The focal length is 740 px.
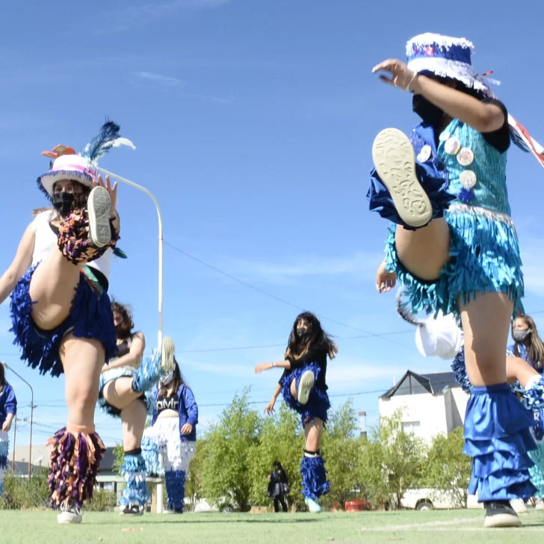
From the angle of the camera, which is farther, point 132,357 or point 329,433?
point 329,433

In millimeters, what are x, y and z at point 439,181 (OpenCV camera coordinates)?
(677, -363, 2980)

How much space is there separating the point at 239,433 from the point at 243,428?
0.26 meters

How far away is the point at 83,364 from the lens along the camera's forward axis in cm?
408

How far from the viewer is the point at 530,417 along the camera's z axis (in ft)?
10.1

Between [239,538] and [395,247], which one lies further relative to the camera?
[395,247]

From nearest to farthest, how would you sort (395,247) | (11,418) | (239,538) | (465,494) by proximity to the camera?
(239,538) < (395,247) < (11,418) < (465,494)

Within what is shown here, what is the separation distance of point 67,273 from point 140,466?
3.16 meters

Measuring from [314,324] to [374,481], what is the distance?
22761 millimetres

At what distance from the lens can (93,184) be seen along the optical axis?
4.40 metres

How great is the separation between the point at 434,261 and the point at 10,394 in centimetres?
840

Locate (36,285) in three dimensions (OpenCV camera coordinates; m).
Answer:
(-1.32, 0.07, 4.15)

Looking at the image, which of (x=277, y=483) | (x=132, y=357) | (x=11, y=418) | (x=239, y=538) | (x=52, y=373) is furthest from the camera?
(x=277, y=483)

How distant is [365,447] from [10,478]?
17347mm

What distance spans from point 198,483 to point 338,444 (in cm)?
956

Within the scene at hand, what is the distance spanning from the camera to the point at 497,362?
3.13 metres

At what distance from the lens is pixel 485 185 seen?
3410 millimetres

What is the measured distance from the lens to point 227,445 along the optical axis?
28.0 metres

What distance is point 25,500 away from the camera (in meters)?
14.4

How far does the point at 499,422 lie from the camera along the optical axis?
3.00m

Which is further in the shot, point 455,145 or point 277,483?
point 277,483

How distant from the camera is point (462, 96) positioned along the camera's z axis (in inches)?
123

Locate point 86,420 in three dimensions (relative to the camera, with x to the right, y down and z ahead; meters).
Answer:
(-1.02, 0.81, 4.04)
